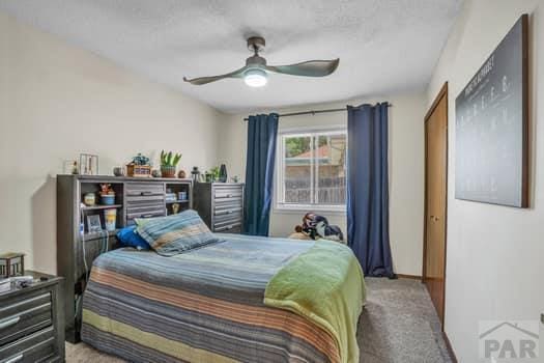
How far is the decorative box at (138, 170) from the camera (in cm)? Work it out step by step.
Endpoints: (126, 170), (151, 170)
True span ≈ 26.1 cm
Span in pixels = 151 - 126 = 25 px
Focal length ≈ 270 px
Distance = focal length · true span / span in pixels = 270 · 26.1 / 25 = 281.9 cm
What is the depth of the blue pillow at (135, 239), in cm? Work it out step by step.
Endpoints: (116, 233), (149, 248)
True span ≈ 33.9 cm
Span in pixels = √((149 - 116)² + (248 - 233)²) = 36 px
Distance = focal length · true span / span in pixels = 270 · 33.9 / 36 = 254.2 cm
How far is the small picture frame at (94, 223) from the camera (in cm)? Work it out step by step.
Endpoints: (93, 214), (93, 232)
True span ≈ 16.1 cm
Span in pixels = 232 - 214 = 18 px
Distance = focal length · true span / span in pixels = 270 · 16.1 / 18 = 241.5 cm
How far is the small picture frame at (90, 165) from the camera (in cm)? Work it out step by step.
Endpoints: (88, 153), (88, 175)
True span ≈ 19.8 cm
Span in pixels = 175 - 153 = 22 px
Distance = focal length · true span / span in pixels = 270 · 19.8 / 22 = 243.0 cm
